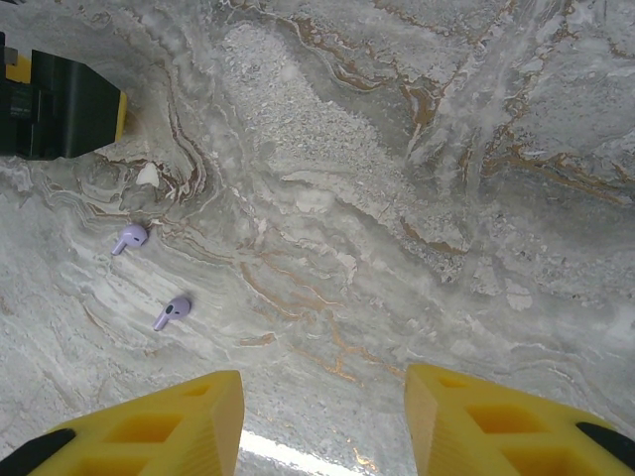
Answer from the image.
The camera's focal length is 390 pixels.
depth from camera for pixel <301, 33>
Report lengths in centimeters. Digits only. 26.2
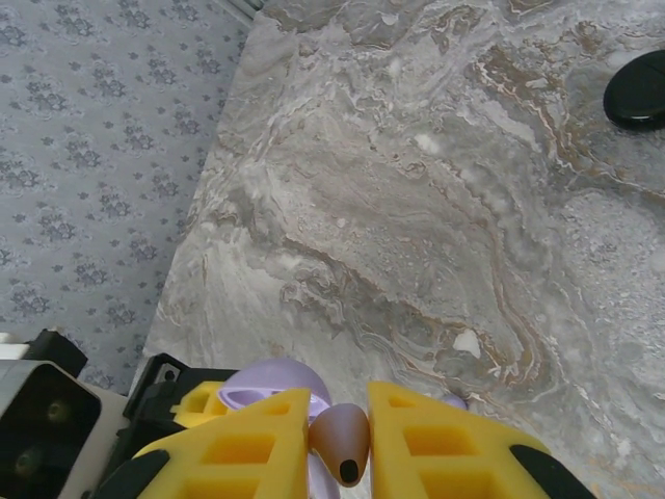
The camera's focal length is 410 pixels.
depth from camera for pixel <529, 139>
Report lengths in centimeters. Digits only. 30.2
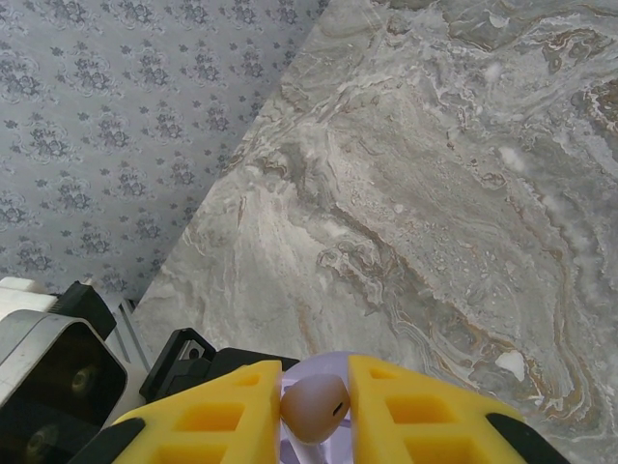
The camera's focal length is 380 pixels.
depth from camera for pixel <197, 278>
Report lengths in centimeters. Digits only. 57.4
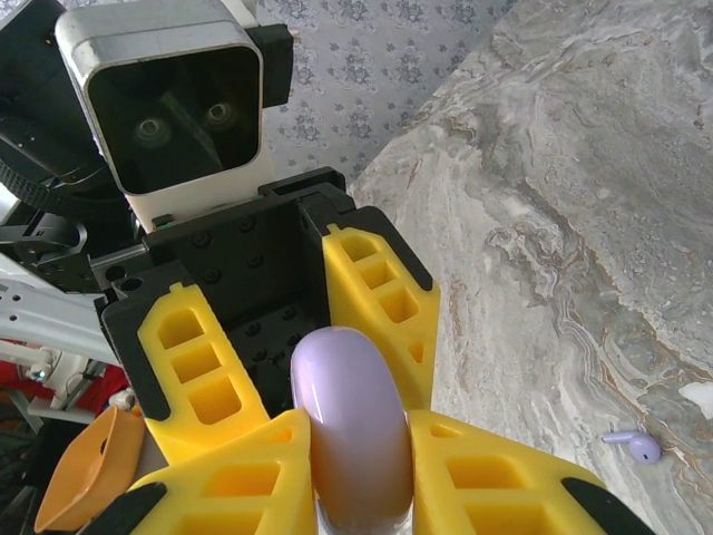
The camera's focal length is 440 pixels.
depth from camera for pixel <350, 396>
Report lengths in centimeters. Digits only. 8.4
